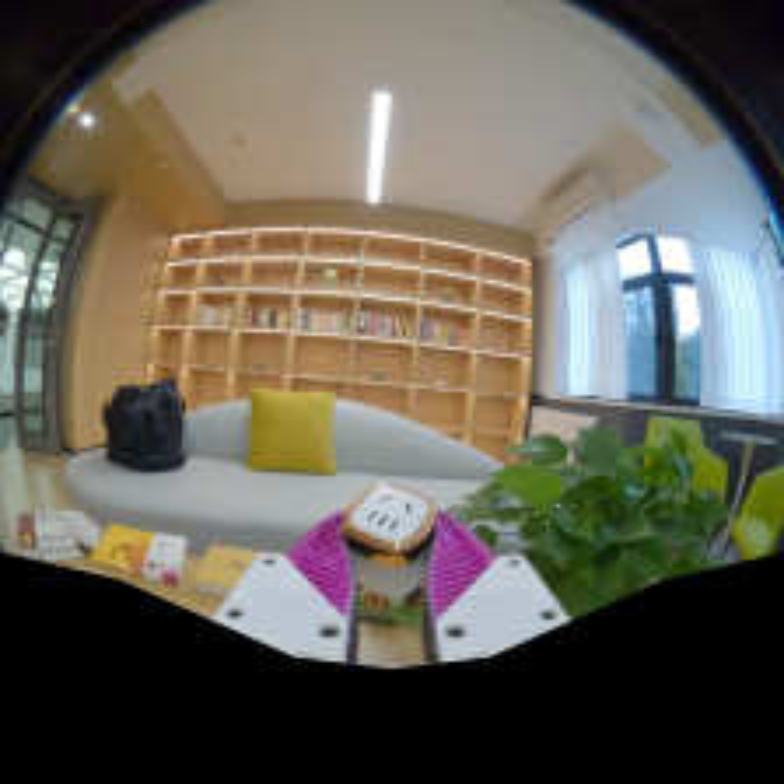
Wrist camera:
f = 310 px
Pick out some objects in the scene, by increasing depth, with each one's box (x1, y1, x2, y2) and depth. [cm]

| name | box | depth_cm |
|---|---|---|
| white book | [144, 532, 186, 584] | 37.5 |
| yellow book | [196, 546, 259, 595] | 41.1 |
| grey sofa | [66, 399, 500, 556] | 80.8 |
| black bag | [102, 378, 186, 472] | 82.3 |
| yellow pillow | [248, 388, 340, 476] | 126.3 |
| white air conditioner | [546, 172, 612, 238] | 159.9 |
| white curtain | [564, 245, 626, 399] | 237.1 |
| wooden bookshelf | [147, 228, 532, 462] | 289.9 |

